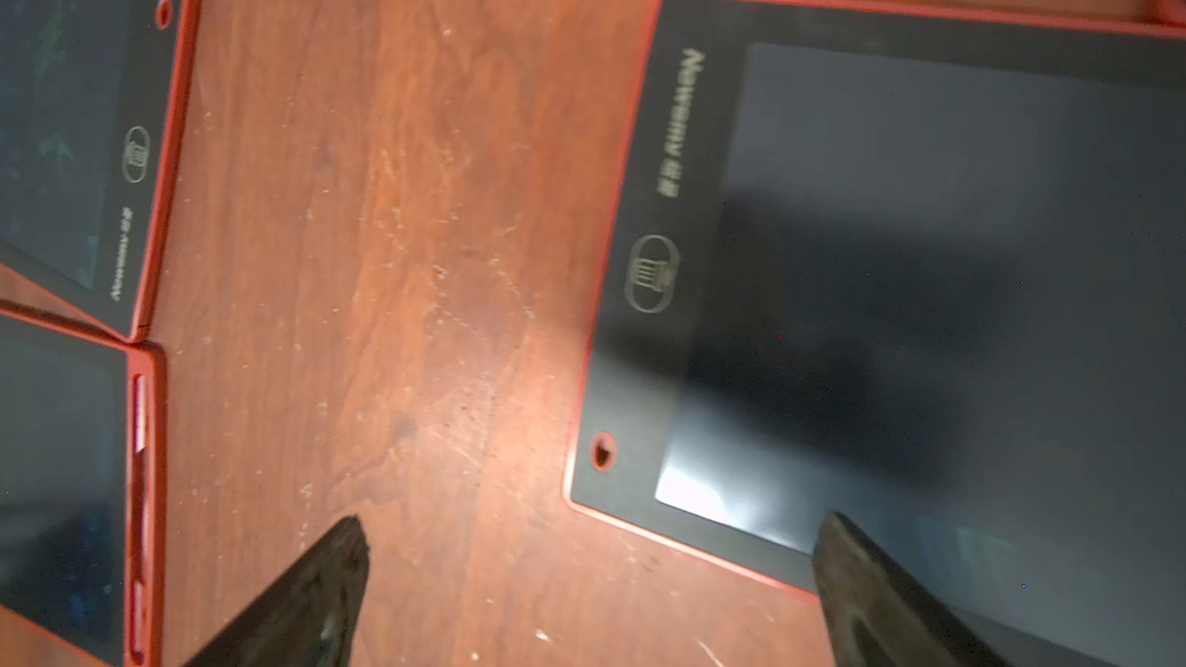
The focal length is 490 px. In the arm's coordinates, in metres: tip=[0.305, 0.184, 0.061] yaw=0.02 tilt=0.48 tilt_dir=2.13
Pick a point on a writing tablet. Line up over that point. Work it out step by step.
Writing tablet: pixel (978, 289)
Where the gripper would land: (643, 447)
Error right in the picture ≈ 0.080 m
Error up in the picture ≈ 0.045 m
Picture right, in the arm's axes = (cos(yaw), sin(yaw)) = (cos(0.02), sin(0.02)) = (1.000, 0.020)
Picture up, in the arm's axes = (-sin(yaw), cos(yaw)) = (-0.020, 1.000)
Move = error right × picture right + error up × picture up = 0.080 × (1.000, 0.020) + 0.045 × (-0.020, 1.000) = (0.079, 0.047) m
New position = tip + move = (0.305, 0.184) + (0.079, 0.047) = (0.384, 0.231) m
Distance to move = √(0.079² + 0.047²) = 0.092 m
Lined up to begin with (within 0.02 m)? 0.092 ≥ 0.02, so no
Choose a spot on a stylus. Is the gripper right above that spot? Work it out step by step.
Stylus: pixel (139, 441)
Where the gripper would land: (643, 447)
Error right in the picture ≈ -0.206 m
Error up in the picture ≈ -0.023 m
Picture right, in the arm's axes = (cos(yaw), sin(yaw)) = (cos(0.02), sin(0.02)) = (1.000, 0.020)
Picture up, in the arm's axes = (-sin(yaw), cos(yaw)) = (-0.020, 1.000)
Move = error right × picture right + error up × picture up = -0.206 × (1.000, 0.020) + (-0.023) × (-0.020, 1.000) = (-0.206, -0.027) m
New position = tip + move = (0.305, 0.184) + (-0.206, -0.027) = (0.099, 0.157) m
Distance to move = √((-0.206)² + (-0.027)²) = 0.208 m
Lined up (within 0.02 m)? 0.208 ≥ 0.02, so no
